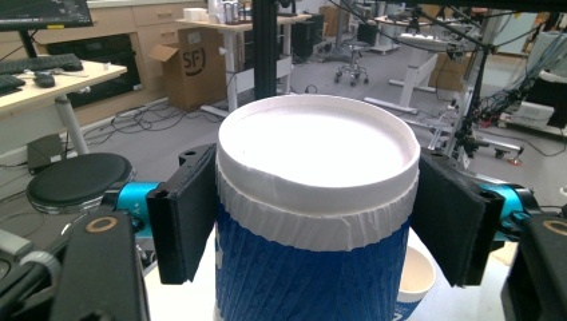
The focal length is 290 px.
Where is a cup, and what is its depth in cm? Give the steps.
Location: (317, 153)
Edge pixels: (219, 207), (411, 207)
Apparent size = 411 − 219 = 192 px
Physical size ≈ 5.4 cm
Distance = focal length × physical size ÷ apparent size = 290 × 5.4 ÷ 192 = 8.2 cm
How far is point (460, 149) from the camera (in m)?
1.62
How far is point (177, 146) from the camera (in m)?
2.00
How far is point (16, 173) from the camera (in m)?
1.69
